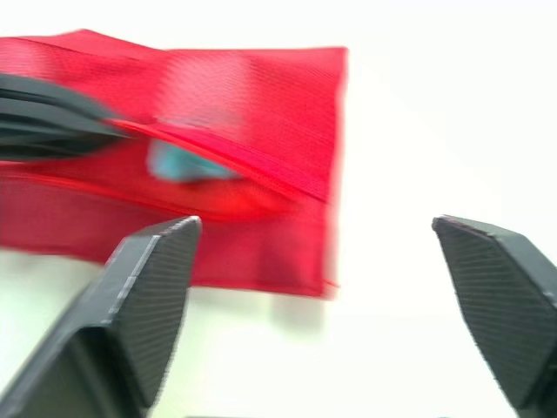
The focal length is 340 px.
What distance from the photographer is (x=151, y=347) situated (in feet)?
0.22

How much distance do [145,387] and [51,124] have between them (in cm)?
10.9

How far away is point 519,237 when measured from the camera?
0.07m

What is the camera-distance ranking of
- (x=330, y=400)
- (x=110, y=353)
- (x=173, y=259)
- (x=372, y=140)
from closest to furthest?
(x=110, y=353) → (x=173, y=259) → (x=330, y=400) → (x=372, y=140)

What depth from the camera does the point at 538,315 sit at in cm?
6.1

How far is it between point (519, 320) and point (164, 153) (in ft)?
0.46

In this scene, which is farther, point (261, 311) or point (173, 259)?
point (261, 311)

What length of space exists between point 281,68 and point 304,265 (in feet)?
0.41

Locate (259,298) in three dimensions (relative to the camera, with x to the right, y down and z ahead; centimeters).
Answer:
(-0.9, 4.1, 15.3)

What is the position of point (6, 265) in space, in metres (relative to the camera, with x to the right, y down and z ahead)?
(-0.145, 0.032, 0.179)

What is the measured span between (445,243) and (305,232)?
0.243ft

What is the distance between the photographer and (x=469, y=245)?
82mm

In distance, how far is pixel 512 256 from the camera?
6.8cm

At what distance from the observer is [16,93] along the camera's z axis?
129 mm

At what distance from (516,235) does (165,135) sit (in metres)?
0.12

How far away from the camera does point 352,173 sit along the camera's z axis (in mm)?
183

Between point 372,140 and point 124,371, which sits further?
point 372,140

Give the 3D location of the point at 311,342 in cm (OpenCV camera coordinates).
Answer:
(1.3, 5.7, 14.1)

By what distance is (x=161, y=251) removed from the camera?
0.07m

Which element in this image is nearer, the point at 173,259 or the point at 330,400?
the point at 173,259

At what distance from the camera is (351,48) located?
0.24 metres

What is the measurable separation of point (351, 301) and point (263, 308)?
3.9 centimetres

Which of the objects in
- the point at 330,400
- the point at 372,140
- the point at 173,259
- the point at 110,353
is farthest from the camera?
the point at 372,140
